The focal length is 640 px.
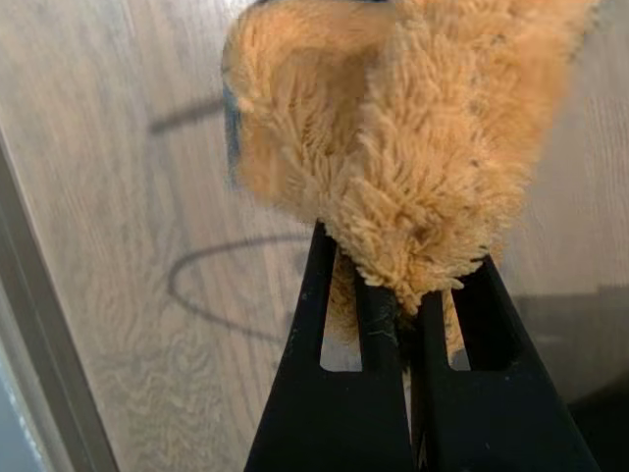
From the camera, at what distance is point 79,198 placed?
0.536m

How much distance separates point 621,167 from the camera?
504 millimetres

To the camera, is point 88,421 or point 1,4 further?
point 88,421

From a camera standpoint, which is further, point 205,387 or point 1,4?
point 205,387

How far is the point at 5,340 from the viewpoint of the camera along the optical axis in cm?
52.4

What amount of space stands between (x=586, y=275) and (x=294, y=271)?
25.2 cm

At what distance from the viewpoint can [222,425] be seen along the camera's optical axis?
0.647m

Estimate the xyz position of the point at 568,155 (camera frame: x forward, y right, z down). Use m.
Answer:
(0.502, 0.202, -0.064)

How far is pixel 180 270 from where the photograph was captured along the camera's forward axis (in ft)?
1.854

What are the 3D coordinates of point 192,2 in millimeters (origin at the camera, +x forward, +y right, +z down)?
(460, -88, -169)

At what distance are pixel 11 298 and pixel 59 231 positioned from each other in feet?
0.221

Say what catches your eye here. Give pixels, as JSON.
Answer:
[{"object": "cloth", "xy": [420, 112]}]

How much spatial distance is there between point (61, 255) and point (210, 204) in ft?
0.467

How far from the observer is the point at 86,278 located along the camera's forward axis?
1.880 feet

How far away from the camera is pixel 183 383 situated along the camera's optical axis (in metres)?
0.625

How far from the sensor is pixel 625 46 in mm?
460

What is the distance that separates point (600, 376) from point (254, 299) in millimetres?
329
